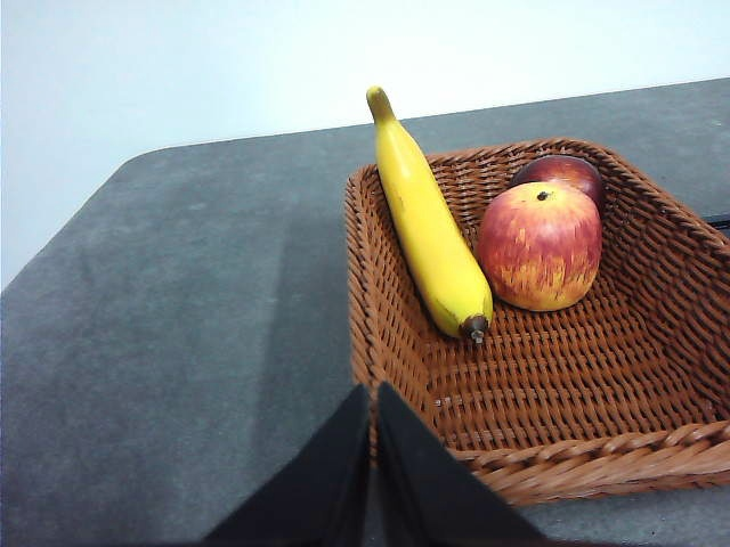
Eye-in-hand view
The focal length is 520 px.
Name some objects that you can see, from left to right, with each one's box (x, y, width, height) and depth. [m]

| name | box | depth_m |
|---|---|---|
| brown wicker basket | [346, 138, 384, 367] | 0.257 |
| yellow banana | [366, 87, 127, 256] | 0.280 |
| red apple | [477, 182, 125, 129] | 0.279 |
| red apple | [510, 155, 93, 58] | 0.332 |

